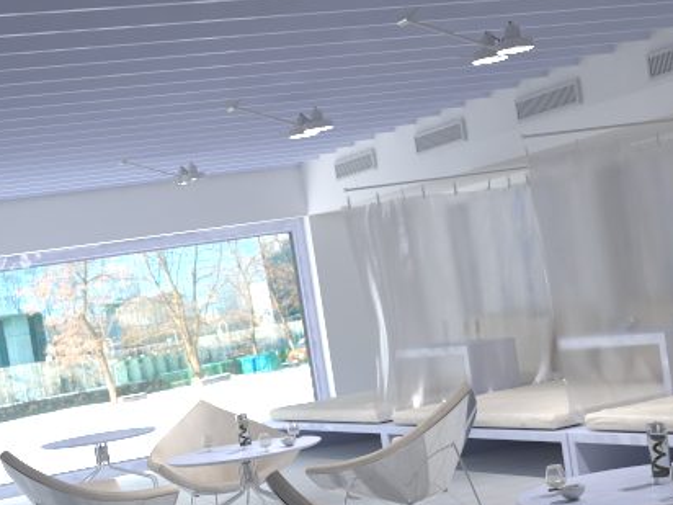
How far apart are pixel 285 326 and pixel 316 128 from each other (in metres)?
6.48

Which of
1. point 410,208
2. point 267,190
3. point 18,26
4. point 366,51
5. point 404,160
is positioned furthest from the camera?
point 267,190

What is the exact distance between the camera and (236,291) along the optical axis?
14.7 meters

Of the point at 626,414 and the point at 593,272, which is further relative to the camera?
the point at 593,272

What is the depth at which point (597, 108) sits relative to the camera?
30.4ft

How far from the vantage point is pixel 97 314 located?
14.0 meters

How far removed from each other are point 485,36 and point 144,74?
1.72 metres

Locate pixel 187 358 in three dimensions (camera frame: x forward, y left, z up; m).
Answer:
(14.40, 1.50, -1.06)

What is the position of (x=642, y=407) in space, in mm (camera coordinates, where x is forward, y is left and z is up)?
(7940, -1662, -848)

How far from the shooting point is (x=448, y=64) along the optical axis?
856 cm

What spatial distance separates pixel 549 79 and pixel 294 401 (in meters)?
6.10

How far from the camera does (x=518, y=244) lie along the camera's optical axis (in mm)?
10770

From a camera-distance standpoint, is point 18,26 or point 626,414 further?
point 626,414

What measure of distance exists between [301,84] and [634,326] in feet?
7.79

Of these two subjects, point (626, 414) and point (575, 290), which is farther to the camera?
point (575, 290)

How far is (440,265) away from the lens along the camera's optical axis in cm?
1047

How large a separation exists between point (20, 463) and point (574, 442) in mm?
3105

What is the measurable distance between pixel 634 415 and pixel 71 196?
6066 mm

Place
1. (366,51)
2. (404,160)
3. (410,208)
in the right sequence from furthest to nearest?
(404,160)
(410,208)
(366,51)

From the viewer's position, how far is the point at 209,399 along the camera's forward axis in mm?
14471

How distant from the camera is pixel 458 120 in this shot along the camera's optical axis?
10689 millimetres

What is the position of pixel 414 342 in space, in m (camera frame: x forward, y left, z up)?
(10.32, -0.55, -0.64)

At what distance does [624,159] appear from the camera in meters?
8.51
